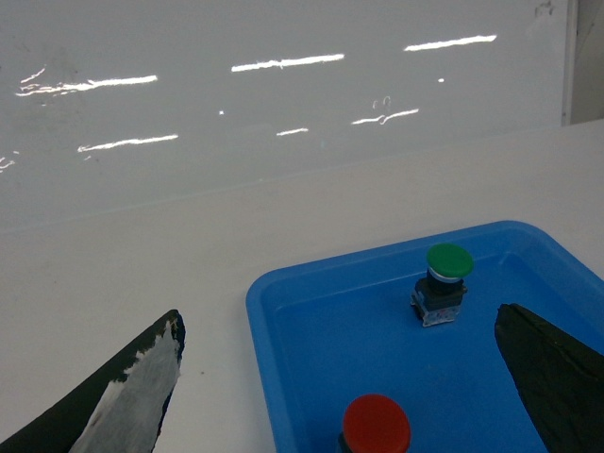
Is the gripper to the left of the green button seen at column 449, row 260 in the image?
yes

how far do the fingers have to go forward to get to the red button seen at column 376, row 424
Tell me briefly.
About 5.4 centimetres, forward only.

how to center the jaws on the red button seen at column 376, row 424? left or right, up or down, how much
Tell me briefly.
Roughly 2.8 centimetres right and 12.9 centimetres down.

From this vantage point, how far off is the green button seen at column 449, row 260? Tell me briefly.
31.1 centimetres.

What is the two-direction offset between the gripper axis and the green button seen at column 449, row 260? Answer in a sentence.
Move the gripper 10.5 centimetres right and 10.6 centimetres down.

